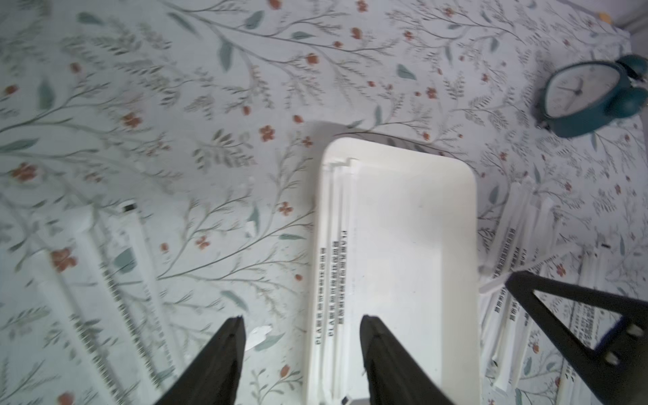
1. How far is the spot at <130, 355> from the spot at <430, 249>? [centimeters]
31.2 cm
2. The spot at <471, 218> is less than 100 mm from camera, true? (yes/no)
no
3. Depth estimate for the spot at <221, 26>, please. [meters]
0.242 m
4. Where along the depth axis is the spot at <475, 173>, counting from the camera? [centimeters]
31.8 cm
